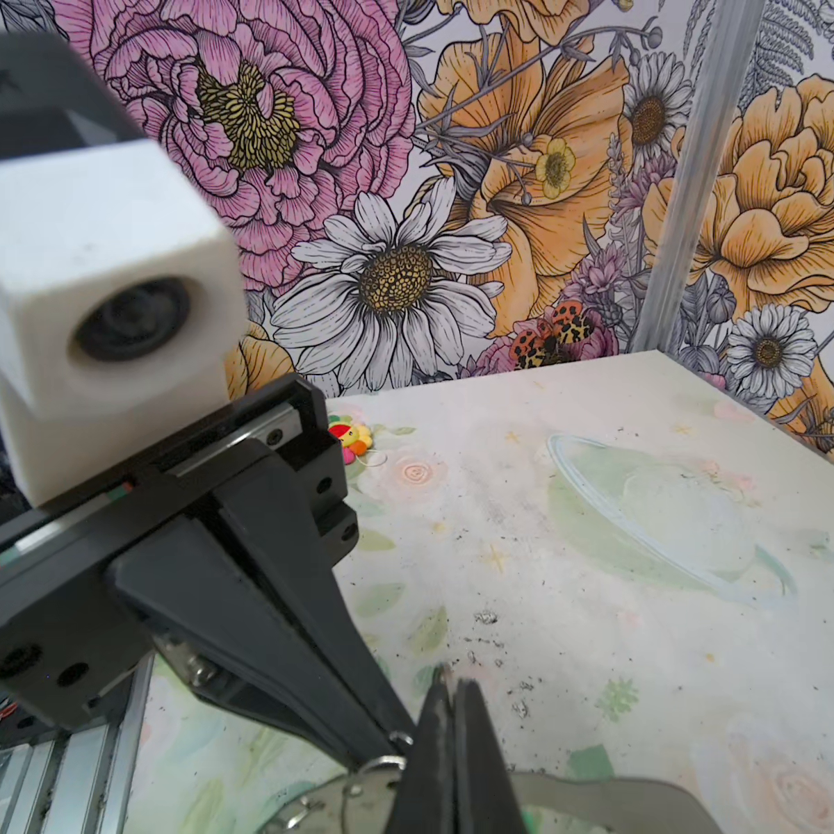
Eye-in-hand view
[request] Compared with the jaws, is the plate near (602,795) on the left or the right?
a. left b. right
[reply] b. right
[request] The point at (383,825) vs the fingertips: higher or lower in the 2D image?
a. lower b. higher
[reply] a. lower
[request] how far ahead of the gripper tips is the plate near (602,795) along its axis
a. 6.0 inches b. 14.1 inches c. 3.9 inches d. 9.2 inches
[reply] c. 3.9 inches
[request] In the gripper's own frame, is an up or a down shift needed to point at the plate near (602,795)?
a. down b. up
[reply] a. down
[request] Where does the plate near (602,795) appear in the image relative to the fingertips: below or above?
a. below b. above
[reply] a. below
